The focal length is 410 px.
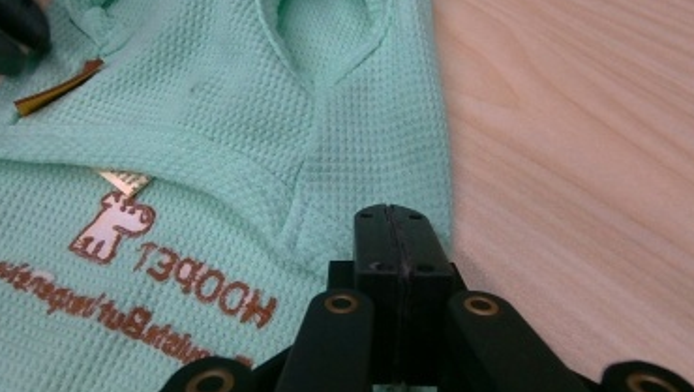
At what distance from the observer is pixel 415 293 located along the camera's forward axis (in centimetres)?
7.0

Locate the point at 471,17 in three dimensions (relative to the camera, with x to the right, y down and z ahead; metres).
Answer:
(0.047, -0.068, 0.156)

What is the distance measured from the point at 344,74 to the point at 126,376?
0.111 meters

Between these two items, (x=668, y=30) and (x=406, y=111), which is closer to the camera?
(x=406, y=111)

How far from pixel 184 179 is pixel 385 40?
3.35 inches

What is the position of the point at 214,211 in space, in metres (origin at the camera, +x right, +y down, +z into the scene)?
(-0.040, 0.005, 0.125)

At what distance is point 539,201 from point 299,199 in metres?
0.071

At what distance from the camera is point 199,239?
0.406 ft

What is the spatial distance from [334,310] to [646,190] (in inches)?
4.22

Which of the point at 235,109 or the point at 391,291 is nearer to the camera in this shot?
the point at 391,291

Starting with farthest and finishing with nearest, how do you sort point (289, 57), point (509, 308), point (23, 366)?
point (289, 57) → point (23, 366) → point (509, 308)

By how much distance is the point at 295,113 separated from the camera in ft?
0.425

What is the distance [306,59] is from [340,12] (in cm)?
2.7

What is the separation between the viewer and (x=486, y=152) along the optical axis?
13.0 cm

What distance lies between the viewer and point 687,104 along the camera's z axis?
0.132 meters

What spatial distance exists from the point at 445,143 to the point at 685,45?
0.094m

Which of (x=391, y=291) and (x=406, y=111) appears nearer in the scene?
(x=391, y=291)

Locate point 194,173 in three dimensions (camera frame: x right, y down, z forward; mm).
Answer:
(-48, -7, 127)

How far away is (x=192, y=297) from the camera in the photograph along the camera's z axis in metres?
0.117

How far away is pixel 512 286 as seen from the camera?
11.1cm

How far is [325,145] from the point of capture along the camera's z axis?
11.5 cm

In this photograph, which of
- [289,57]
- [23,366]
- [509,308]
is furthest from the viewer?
[289,57]

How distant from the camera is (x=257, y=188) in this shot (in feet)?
0.352
